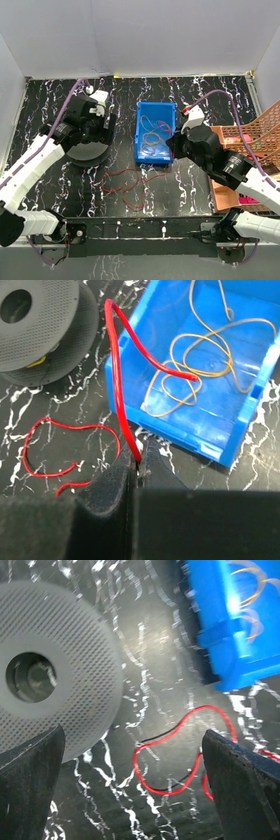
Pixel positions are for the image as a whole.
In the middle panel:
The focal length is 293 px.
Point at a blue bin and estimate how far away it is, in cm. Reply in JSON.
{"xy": [247, 414], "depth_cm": 25.2}
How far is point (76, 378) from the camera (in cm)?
43.4
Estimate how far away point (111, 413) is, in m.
0.407
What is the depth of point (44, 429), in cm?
42.7
